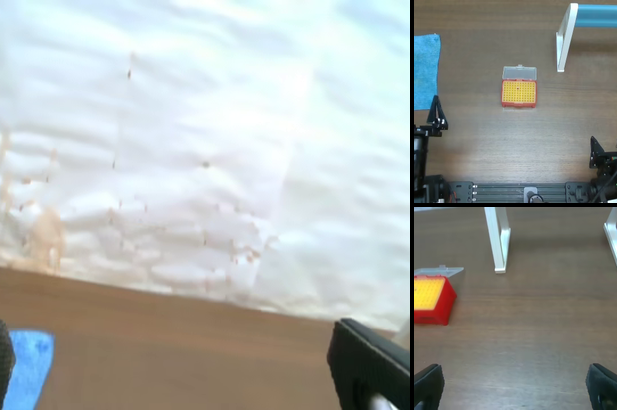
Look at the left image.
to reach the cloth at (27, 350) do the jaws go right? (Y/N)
N
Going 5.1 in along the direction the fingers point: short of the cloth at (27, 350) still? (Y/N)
Y
